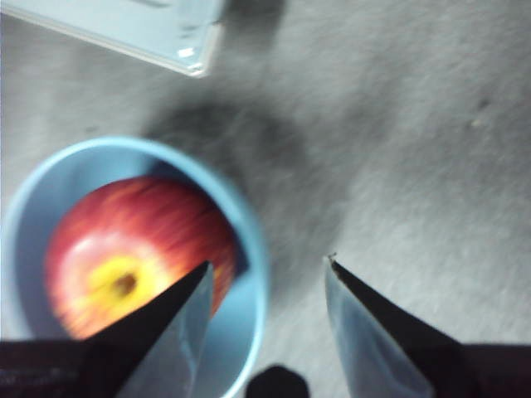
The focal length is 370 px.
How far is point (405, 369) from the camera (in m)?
0.075
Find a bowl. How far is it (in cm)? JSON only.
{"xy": [91, 163], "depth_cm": 15.8}
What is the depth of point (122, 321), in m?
0.087
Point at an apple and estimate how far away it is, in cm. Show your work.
Position in the image: (138, 232)
Opposite edges: (44, 269), (233, 235)
Size in pixels = sqrt((233 - 44)**2 + (269 - 235)**2) = 192 px
True size ~ 7.7 cm
Depth = focal length * true size / size in pixels = 370 * 7.7 / 192 = 14.8 cm
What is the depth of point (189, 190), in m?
0.156
